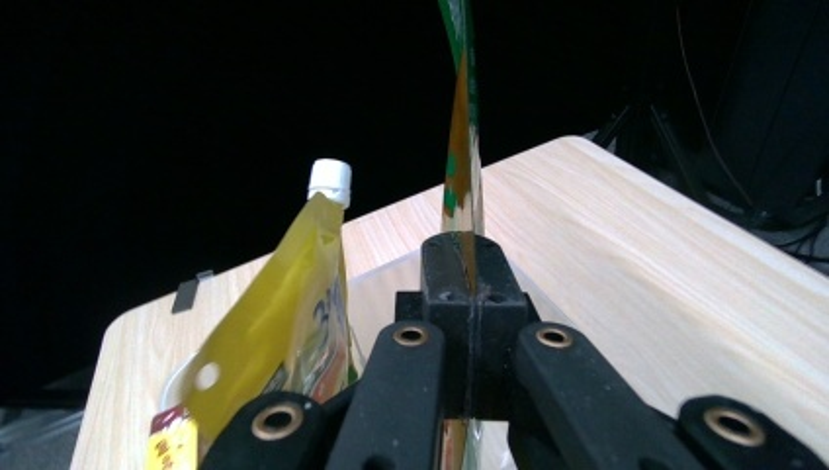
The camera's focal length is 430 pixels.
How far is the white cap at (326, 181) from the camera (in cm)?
21.0
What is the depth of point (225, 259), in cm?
99.5
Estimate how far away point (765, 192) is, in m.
1.144
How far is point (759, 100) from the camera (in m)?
1.066
